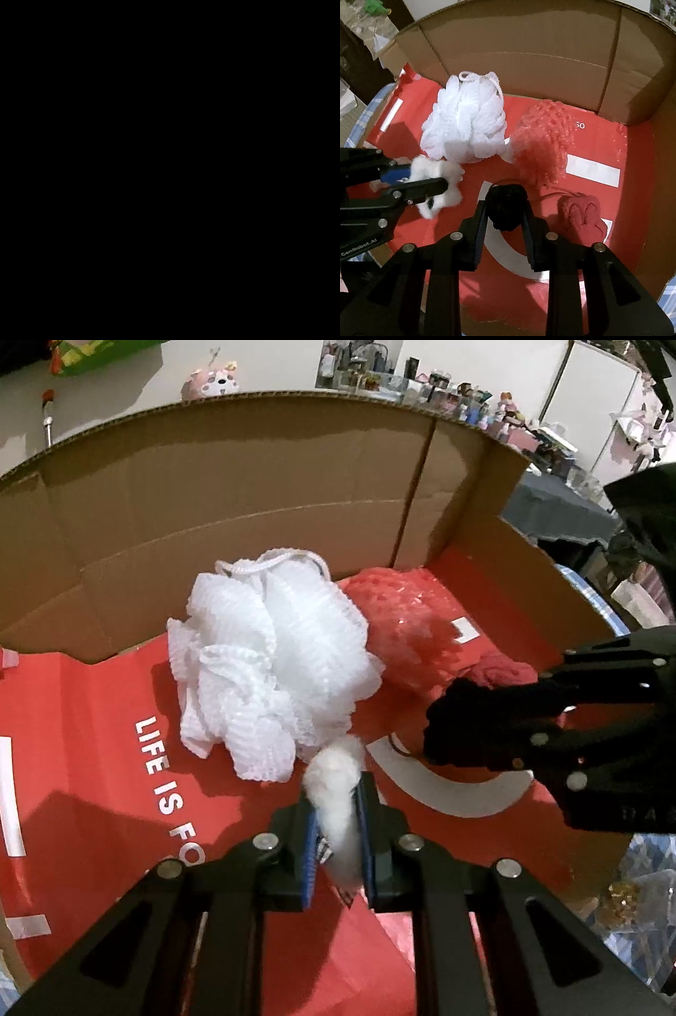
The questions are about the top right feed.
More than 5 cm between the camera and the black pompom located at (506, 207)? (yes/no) yes
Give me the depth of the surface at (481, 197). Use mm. Roughly 157 mm from the viewpoint.
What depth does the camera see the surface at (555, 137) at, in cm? 11.5 cm from the camera.
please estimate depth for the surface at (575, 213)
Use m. Estimated at 0.115 m.
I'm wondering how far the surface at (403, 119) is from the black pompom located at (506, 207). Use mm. That's roughly 210 mm.
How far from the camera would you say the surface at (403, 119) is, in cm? I'd estimate 19.9 cm.
